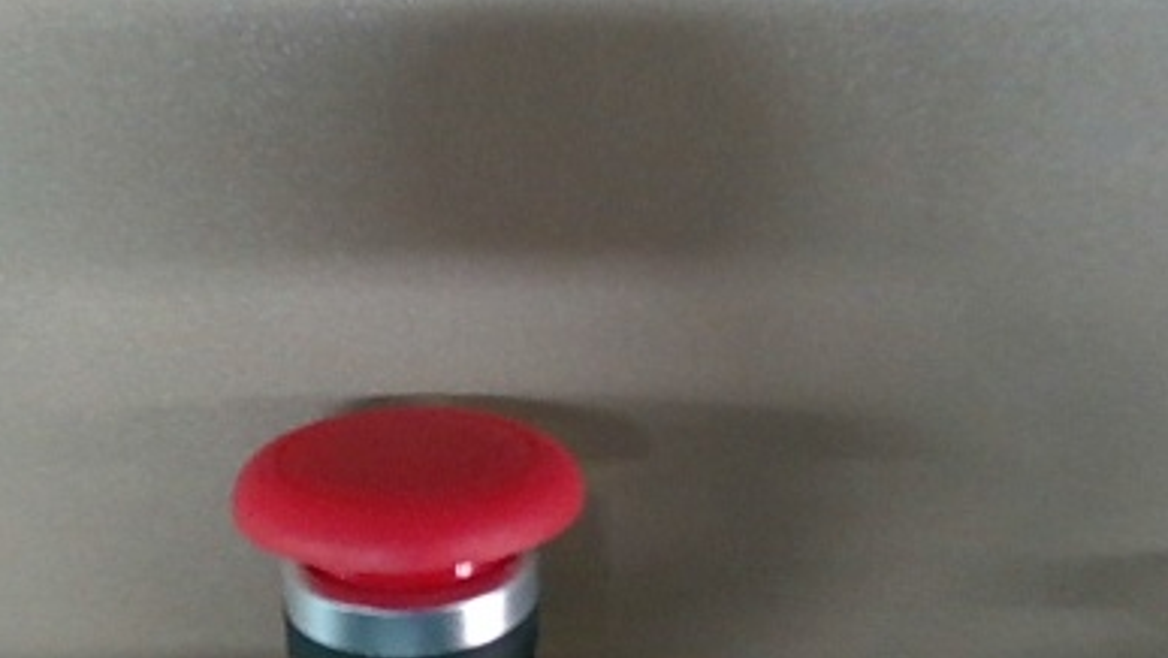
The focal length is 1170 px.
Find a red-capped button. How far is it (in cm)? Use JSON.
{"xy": [399, 502], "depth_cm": 12.6}
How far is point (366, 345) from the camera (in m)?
0.153
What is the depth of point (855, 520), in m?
0.154
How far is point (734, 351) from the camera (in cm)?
14.9
